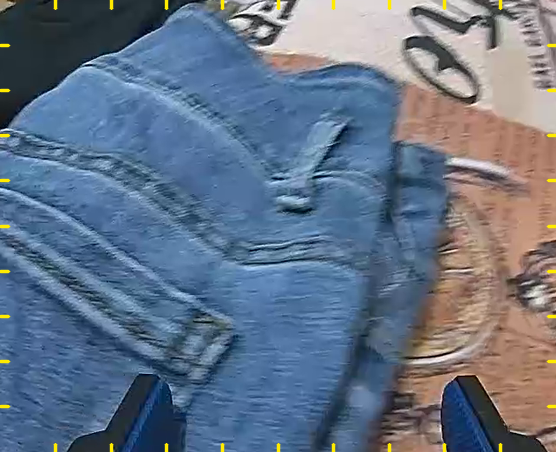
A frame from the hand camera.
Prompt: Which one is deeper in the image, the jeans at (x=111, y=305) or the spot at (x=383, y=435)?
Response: The spot at (x=383, y=435).

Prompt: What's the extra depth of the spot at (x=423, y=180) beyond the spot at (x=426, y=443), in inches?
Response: Around 1.9 inches.

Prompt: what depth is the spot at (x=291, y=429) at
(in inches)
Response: Around 4.8 inches.

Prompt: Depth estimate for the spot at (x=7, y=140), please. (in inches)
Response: Around 7.2 inches.

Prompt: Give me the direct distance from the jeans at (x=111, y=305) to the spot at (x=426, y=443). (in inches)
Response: Around 4.5 inches.

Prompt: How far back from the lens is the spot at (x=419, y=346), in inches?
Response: Around 8.1 inches.

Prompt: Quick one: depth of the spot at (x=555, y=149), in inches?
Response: Around 11.9 inches.

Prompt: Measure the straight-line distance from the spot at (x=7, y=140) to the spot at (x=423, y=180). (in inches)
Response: Around 6.6 inches.

